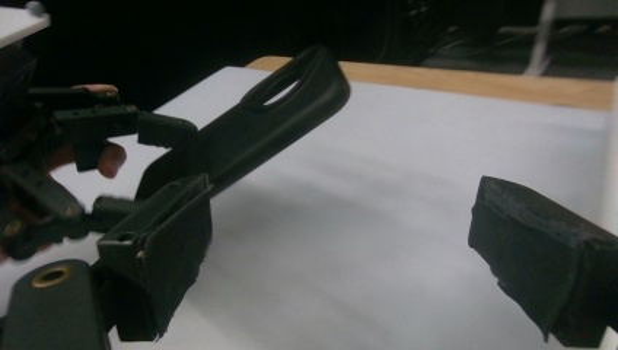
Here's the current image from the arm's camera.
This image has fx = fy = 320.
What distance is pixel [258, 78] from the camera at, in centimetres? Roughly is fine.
~56 centimetres

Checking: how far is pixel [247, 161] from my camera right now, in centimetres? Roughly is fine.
~16 centimetres

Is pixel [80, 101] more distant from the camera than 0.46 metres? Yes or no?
no

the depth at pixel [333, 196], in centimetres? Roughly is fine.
~30 centimetres

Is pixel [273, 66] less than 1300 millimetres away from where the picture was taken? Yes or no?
yes

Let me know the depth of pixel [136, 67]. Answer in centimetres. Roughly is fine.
~104 centimetres

